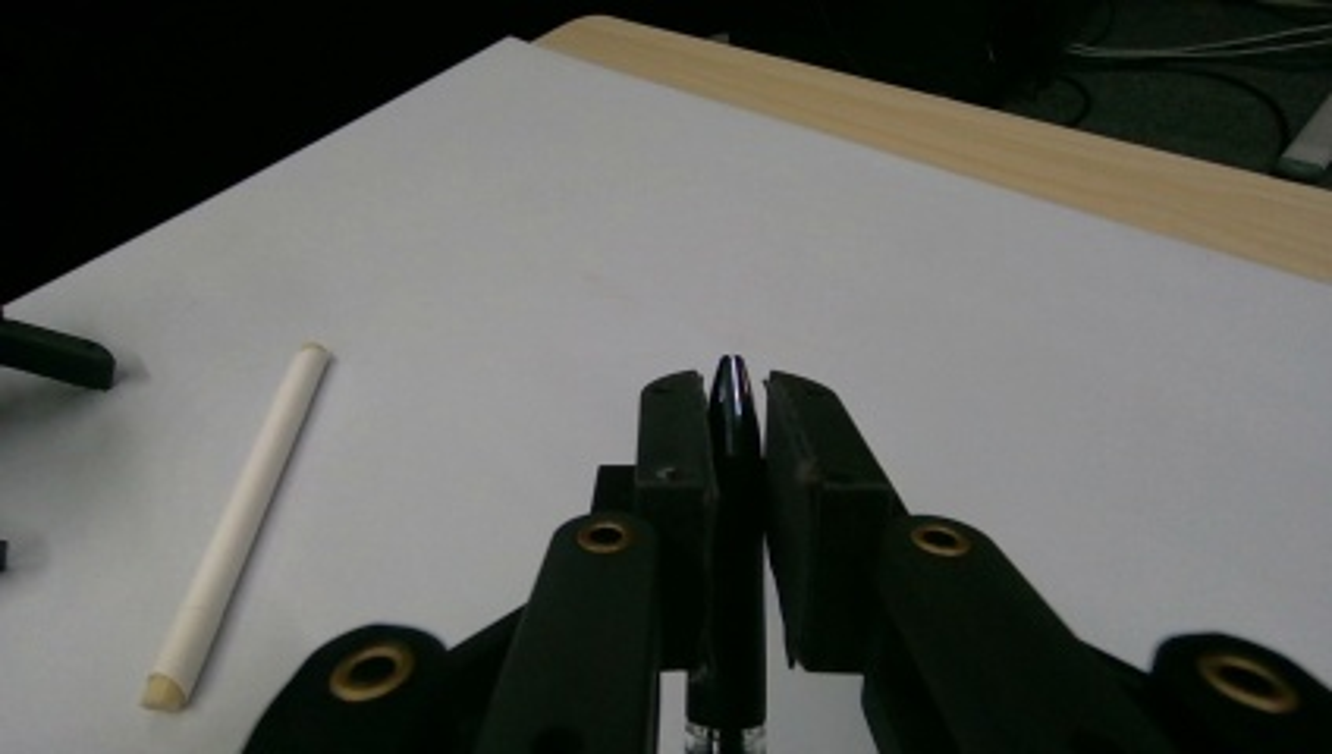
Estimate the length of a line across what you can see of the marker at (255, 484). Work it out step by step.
Real size ~ 14.3 cm
Edges: (159, 709), (316, 342)
Size in the image = sqrt((316 - 159)**2 + (709 - 342)**2) = 399 px
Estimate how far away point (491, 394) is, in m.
0.269
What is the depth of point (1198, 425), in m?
0.214
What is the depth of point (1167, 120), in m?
1.428
